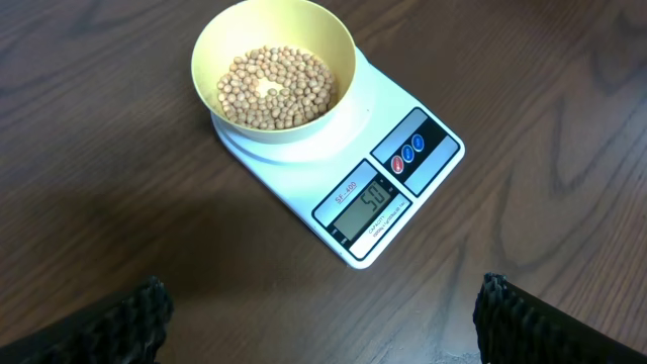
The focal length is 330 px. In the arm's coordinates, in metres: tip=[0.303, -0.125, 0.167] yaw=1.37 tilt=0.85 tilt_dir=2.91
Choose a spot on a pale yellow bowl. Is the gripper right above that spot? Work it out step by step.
Pale yellow bowl: pixel (277, 23)
Going straight down, the gripper lands at: (317, 310)
Gap right in the picture ≈ -0.039 m
Gap up in the picture ≈ 0.225 m
Picture right, in the arm's axes = (cos(yaw), sin(yaw)) = (cos(1.37), sin(1.37)) = (0.199, 0.980)
Picture up, in the arm's axes = (-sin(yaw), cos(yaw)) = (-0.980, 0.199)
Move = gap right × picture right + gap up × picture up = -0.039 × (0.199, 0.980) + 0.225 × (-0.980, 0.199) = (-0.228, 0.007) m
New position = tip + move = (0.303, -0.125) + (-0.228, 0.007) = (0.075, -0.118) m
Length of the move = √((-0.228)² + 0.007²) = 0.228 m
Lined up (within 0.02 m)? 0.228 ≥ 0.02, so no
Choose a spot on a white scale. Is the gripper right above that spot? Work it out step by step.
White scale: pixel (356, 176)
Going straight down, the gripper lands at: (317, 310)
Gap right in the picture ≈ 0.030 m
Gap up in the picture ≈ 0.104 m
Picture right, in the arm's axes = (cos(yaw), sin(yaw)) = (cos(1.37), sin(1.37)) = (0.199, 0.980)
Picture up, in the arm's axes = (-sin(yaw), cos(yaw)) = (-0.980, 0.199)
Move = gap right × picture right + gap up × picture up = 0.030 × (0.199, 0.980) + 0.104 × (-0.980, 0.199) = (-0.096, 0.050) m
New position = tip + move = (0.303, -0.125) + (-0.096, 0.050) = (0.207, -0.075) m
Length of the move = √((-0.096)² + 0.050²) = 0.108 m
Lined up (within 0.02 m)? 0.108 ≥ 0.02, so no
